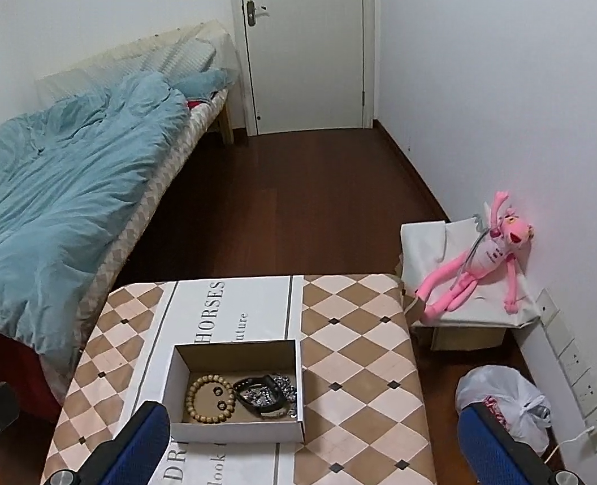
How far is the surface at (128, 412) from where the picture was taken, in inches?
~17.1 inches.
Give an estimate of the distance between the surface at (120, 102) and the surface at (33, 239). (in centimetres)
~137.7 centimetres.
